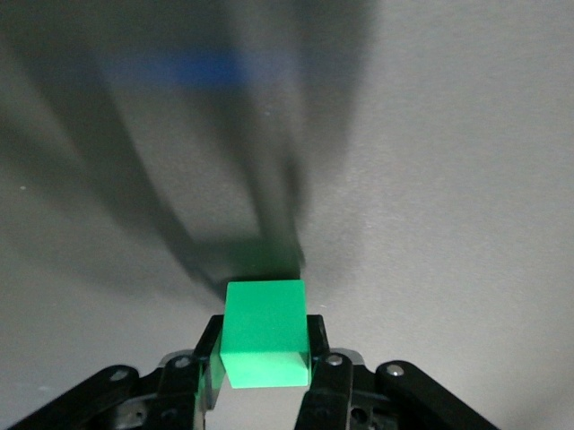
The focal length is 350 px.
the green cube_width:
3.4 cm.
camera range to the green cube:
13.8 cm.
